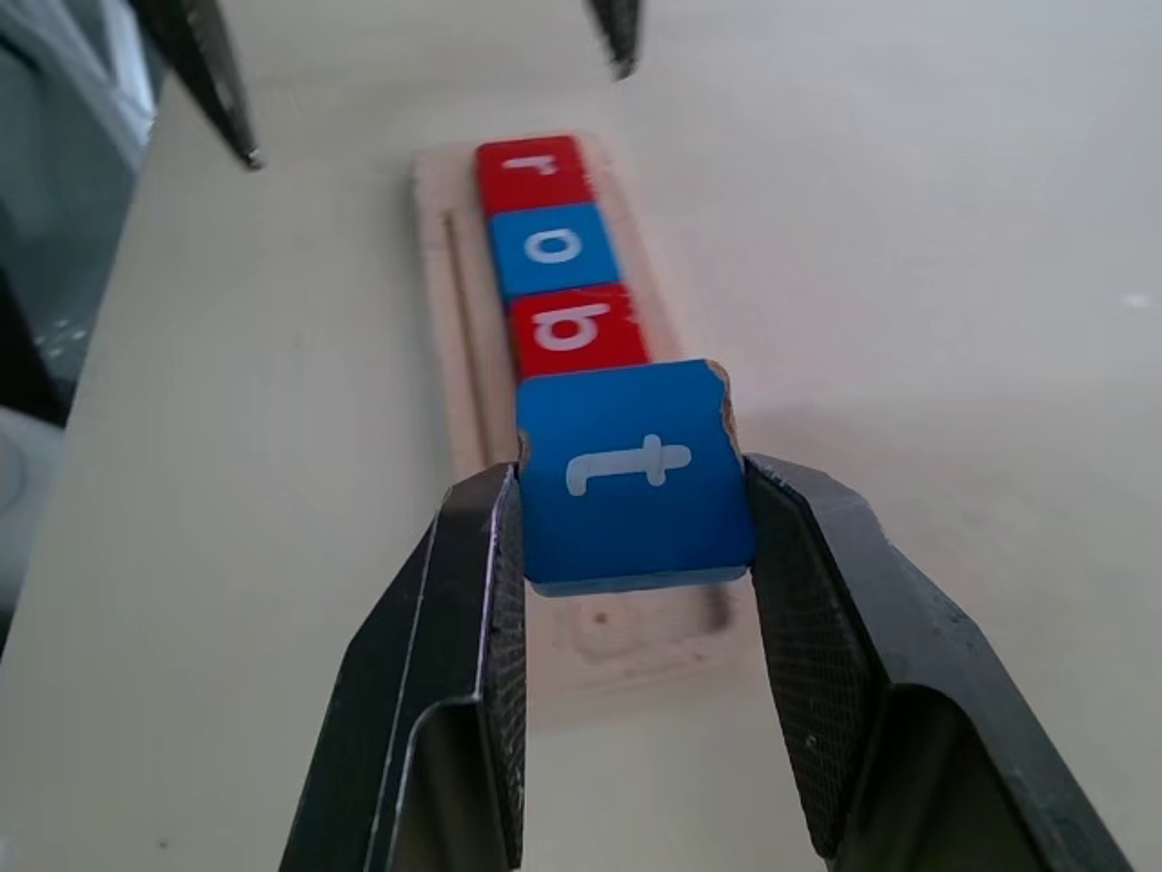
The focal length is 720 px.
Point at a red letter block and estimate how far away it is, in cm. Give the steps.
Pixel: (567, 331)
Endpoints: (513, 338), (635, 322)
Apparent size = sqrt((635 - 513)^2 + (338 - 322)^2) = 123 px
Physical size: about 3.1 cm
Distance = focal length * physical size / apparent size = 720 * 3.1 / 123 = 18.1 cm
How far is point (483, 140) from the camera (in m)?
0.234
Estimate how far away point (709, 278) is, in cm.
20.1
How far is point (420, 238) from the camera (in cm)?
21.0
